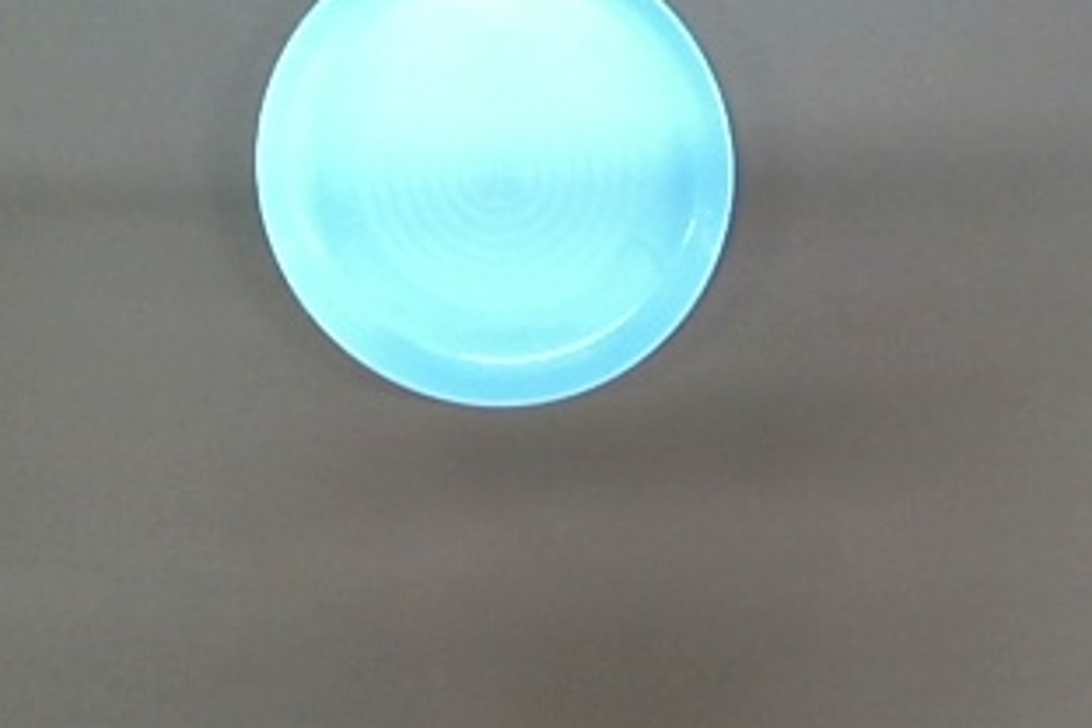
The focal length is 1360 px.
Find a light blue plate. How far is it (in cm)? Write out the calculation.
Location: (495, 138)
Endpoints: (257, 168), (733, 168)
Span in pixels = 733 - 257 = 476 px
Real span ≈ 18.7 cm
Distance from the camera = focal length * real span / span in pixels = 1360 * 18.7 / 476 = 53.4 cm
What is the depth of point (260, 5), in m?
0.523
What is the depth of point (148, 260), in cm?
55.3
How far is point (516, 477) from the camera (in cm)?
58.6
